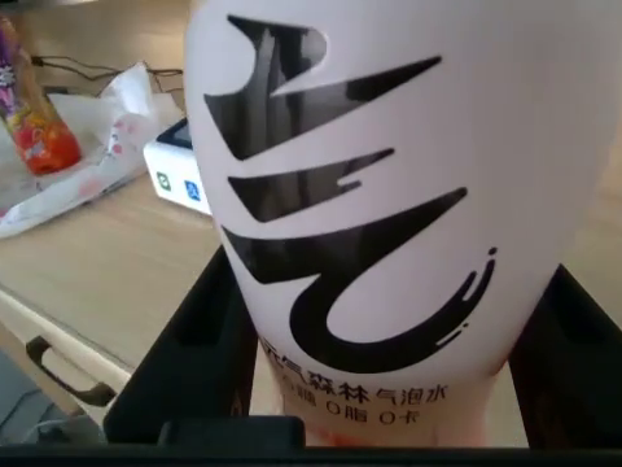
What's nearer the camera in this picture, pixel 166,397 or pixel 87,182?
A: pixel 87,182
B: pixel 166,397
B: pixel 166,397
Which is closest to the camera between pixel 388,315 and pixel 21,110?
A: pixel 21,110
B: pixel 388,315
B: pixel 388,315
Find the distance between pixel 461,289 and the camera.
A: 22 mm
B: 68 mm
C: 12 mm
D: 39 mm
B: 68 mm
